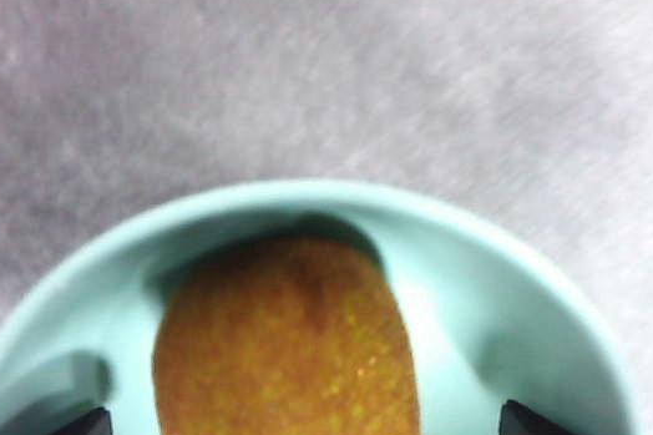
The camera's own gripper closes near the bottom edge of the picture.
Along where the gripper points, the separation between its tips and the mint-teal bowl located at column 524, row 269 is 0.009 m.
The sideways and vertical offset from the gripper's axis to the mint-teal bowl located at column 524, row 269 is 0.045 m to the right and 0.031 m up.
Aiming the tool tip at the orange-brown fruit located at column 285, row 395 without moving forward requires 0.005 m to the left and 0.016 m up.
The camera is separated from the orange-brown fruit located at column 285, row 395 by 0.103 m.
